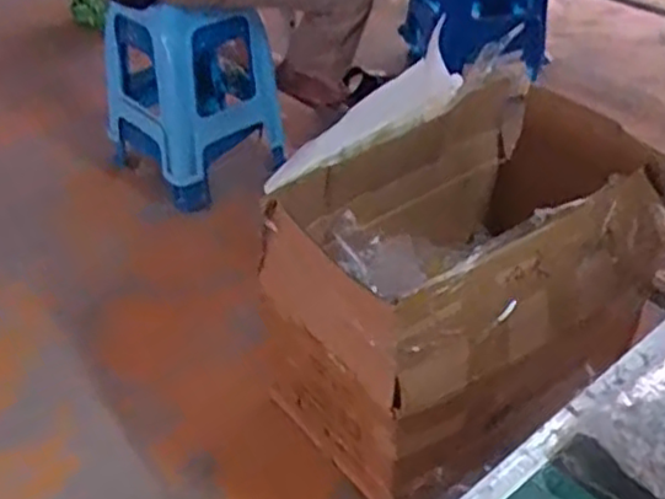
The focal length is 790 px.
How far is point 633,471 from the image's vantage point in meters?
0.543

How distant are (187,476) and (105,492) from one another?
0.491 feet

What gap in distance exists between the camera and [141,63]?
208.8cm

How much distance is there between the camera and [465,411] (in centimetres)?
123.9

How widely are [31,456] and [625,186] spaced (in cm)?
114.8

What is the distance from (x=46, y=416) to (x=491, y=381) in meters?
0.853

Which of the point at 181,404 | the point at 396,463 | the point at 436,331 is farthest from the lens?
the point at 181,404

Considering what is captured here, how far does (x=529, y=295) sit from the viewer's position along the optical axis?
4.020 ft

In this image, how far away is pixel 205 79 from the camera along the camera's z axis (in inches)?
87.54

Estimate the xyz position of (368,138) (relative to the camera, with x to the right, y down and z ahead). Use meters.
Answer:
(0.062, -0.199, 1.428)

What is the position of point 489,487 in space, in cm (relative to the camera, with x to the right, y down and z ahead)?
(10.8, 16.4, 54.9)

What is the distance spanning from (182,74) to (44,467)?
3.452 feet

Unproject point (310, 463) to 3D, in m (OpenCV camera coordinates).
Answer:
(-0.040, 0.384, 1.406)

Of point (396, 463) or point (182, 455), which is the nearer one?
point (396, 463)

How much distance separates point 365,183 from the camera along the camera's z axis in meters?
1.475

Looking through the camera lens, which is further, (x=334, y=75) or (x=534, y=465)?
(x=334, y=75)

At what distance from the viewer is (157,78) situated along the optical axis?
2.056 meters

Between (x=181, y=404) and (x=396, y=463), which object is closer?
(x=396, y=463)

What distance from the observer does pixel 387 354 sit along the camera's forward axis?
43.74 inches

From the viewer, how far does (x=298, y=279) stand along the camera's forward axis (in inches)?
54.06

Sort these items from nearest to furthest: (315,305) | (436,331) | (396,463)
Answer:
(436,331), (396,463), (315,305)

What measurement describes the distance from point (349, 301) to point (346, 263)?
126 mm

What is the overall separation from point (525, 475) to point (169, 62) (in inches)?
65.18
